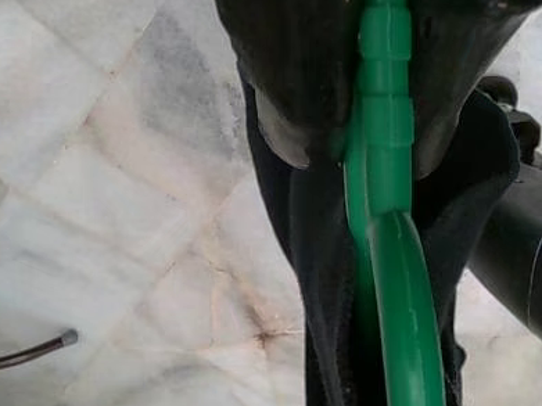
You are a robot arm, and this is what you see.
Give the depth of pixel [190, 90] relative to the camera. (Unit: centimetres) 78.4 centimetres.
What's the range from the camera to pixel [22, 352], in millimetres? 957 millimetres.
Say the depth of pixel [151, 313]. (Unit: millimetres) 970 millimetres.
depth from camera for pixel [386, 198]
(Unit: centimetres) 6.8 centimetres.
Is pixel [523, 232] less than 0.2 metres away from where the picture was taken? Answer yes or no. No.
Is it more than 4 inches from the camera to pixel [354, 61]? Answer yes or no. No.
